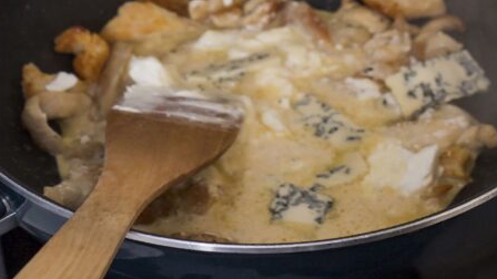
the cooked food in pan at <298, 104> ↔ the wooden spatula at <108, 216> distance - 0.171 m.
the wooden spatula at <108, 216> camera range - 0.767 m.
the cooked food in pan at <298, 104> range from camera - 0.917 m.
